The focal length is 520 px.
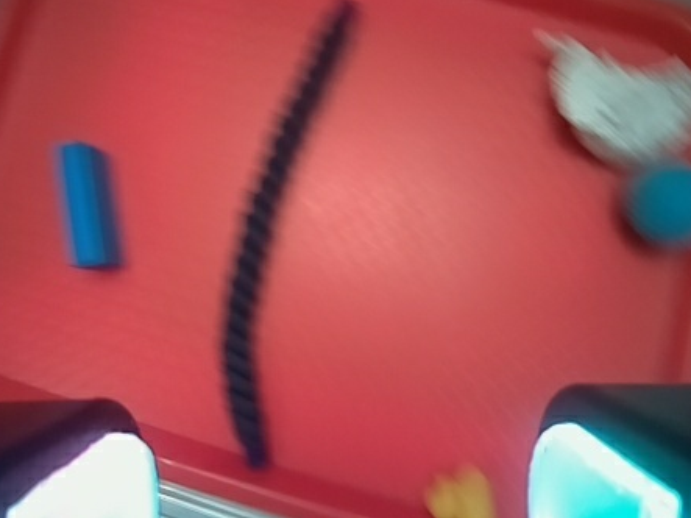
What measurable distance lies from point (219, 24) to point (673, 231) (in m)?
0.28

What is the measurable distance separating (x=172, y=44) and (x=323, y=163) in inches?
4.55

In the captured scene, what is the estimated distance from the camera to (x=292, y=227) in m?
0.28

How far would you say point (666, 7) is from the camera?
283 mm

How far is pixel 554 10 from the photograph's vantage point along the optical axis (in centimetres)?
29.4

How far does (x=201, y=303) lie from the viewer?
0.28m

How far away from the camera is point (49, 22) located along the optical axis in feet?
0.97

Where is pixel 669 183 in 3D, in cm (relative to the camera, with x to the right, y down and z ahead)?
(17.0, -3.9, 26.6)

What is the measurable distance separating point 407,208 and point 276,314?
9.2 centimetres

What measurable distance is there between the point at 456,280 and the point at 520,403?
0.241 feet

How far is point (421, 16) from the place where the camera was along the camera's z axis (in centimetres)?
29.7

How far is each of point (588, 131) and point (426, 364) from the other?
15.5cm

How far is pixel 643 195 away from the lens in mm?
273

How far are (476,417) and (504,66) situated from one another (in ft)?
0.65

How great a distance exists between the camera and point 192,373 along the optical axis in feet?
0.90

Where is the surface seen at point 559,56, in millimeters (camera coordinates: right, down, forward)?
(124, -117, 294)

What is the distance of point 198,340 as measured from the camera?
0.911 feet

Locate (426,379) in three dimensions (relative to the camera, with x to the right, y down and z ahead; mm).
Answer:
(43, 65, 278)
